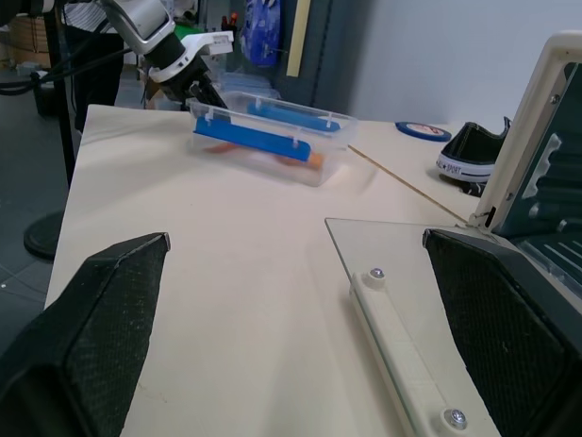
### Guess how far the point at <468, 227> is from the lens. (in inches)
13.2 in.

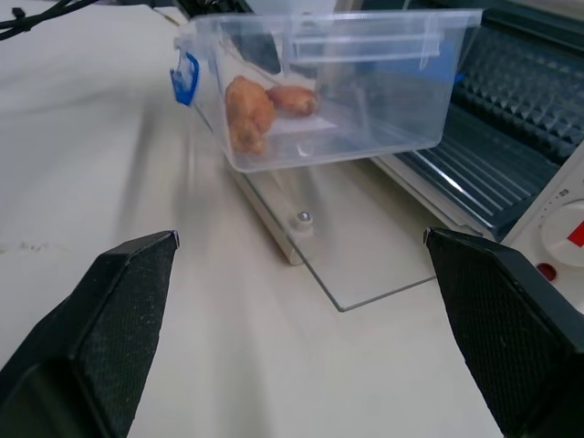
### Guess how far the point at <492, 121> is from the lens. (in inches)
17.0 in.

